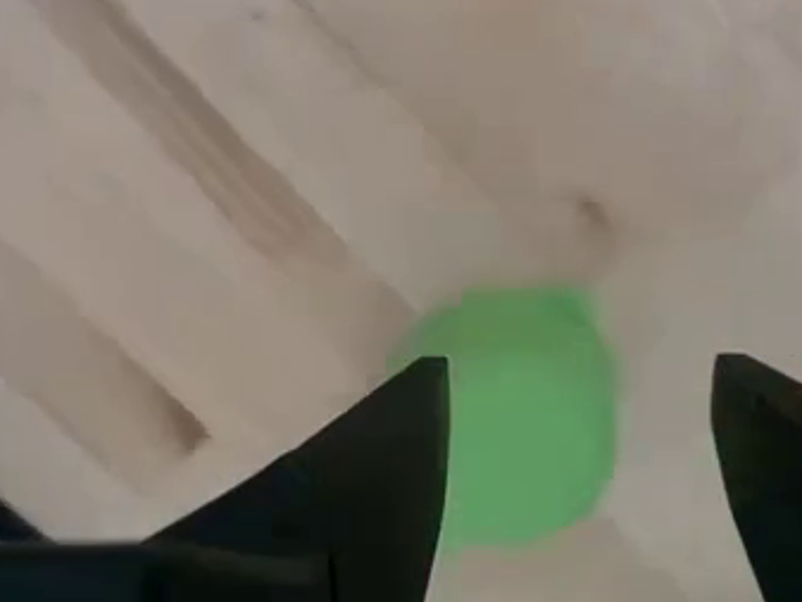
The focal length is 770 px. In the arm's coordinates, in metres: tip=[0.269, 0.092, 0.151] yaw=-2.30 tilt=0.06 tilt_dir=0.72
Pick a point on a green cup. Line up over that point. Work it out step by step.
Green cup: pixel (512, 415)
Spot straight below the gripper: (563, 149)
Gap right in the image ≈ -0.014 m
Gap up in the image ≈ -0.074 m
Image right, in the arm's axes = (cos(yaw), sin(yaw)) = (cos(-2.30), sin(-2.30)) = (-0.666, -0.746)
Image up, in the arm's axes = (-sin(yaw), cos(yaw)) = (0.746, -0.666)
Move = gap right * image right + gap up * image up = -0.014 * (-0.666, -0.746) + (-0.074) * (0.746, -0.666) = (-0.046, 0.060) m
New position = tip + move = (0.269, 0.092) + (-0.046, 0.060) = (0.223, 0.152) m
Length of the move = sqrt((-0.046)^2 + 0.060^2) = 0.076 m
Lined up before moving (within 0.02 m)? 0.076 >= 0.02, so no
